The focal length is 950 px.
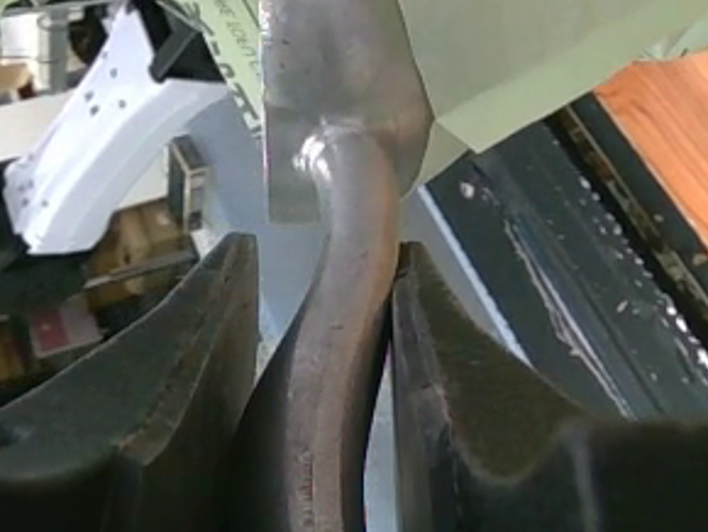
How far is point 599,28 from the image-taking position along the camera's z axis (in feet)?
0.56

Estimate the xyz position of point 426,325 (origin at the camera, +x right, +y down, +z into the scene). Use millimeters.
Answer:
(8, 6, 106)

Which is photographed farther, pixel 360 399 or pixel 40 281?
pixel 40 281

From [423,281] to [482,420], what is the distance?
0.04m

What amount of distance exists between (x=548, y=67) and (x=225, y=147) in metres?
0.76

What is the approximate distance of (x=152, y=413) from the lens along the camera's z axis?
8.4 centimetres

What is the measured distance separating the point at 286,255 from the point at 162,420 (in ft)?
2.40

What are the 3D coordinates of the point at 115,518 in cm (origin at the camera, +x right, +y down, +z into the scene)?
(-1.6, 1.7, 6.6)

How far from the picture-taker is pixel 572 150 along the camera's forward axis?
18.08 inches

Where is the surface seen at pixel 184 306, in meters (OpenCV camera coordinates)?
(-0.020, 0.004, 0.114)

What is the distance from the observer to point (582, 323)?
48.3cm

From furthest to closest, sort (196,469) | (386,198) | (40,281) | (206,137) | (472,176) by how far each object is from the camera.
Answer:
(206,137), (40,281), (472,176), (386,198), (196,469)

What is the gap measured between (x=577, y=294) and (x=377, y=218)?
36.8 cm

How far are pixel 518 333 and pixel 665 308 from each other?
11.6 cm

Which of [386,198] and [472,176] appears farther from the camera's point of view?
[472,176]

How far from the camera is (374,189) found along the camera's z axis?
0.13m

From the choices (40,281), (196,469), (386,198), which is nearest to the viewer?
(196,469)

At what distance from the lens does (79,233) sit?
61.7 centimetres

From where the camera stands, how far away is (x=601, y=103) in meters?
0.43

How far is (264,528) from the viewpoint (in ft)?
0.33

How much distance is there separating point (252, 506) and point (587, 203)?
37.6cm

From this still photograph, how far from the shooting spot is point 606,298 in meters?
0.46

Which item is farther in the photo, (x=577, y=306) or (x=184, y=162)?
(x=184, y=162)
